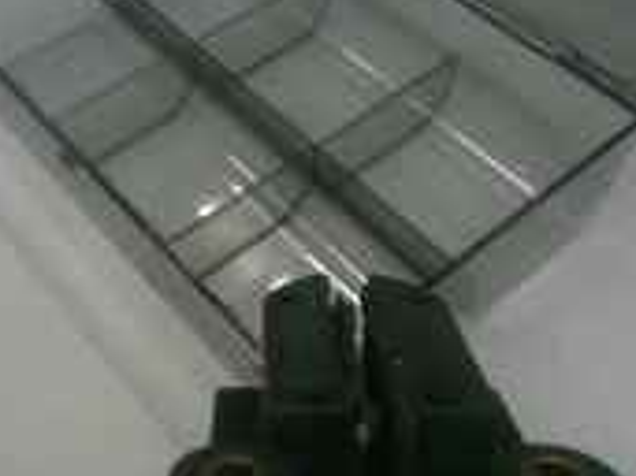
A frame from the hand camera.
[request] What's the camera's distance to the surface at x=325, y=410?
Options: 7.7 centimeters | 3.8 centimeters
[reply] 7.7 centimeters
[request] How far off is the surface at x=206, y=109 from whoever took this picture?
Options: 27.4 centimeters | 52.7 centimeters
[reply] 27.4 centimeters
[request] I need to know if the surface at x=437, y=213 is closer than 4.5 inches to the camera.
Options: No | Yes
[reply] No
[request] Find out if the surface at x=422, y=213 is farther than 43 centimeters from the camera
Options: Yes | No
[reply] No
